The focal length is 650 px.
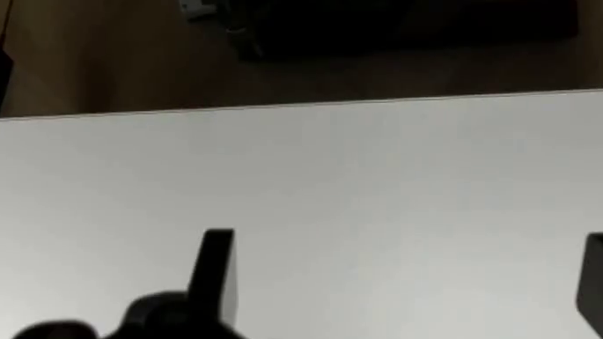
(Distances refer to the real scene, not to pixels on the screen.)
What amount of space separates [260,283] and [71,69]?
1.05 m

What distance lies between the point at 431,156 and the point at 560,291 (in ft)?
0.43

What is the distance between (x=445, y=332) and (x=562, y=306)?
8.4 centimetres

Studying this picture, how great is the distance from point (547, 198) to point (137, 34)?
3.568ft

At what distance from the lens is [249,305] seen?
458 millimetres

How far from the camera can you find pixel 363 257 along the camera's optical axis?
45.6cm

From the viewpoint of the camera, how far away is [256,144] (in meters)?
0.46

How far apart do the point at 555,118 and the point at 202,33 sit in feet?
3.33

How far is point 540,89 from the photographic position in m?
1.35

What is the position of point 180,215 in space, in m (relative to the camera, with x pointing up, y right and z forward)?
(-0.033, -0.086, 0.457)

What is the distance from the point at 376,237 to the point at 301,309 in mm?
74

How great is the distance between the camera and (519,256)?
455 mm

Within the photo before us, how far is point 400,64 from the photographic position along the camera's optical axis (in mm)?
1354

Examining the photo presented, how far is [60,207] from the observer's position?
45.8 cm

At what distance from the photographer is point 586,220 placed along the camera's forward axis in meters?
0.45

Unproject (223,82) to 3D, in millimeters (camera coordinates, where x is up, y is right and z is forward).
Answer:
(183, -165, 1358)

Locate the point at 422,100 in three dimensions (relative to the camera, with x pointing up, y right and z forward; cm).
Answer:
(4.9, 8.5, 46.0)

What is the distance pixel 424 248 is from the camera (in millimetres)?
456
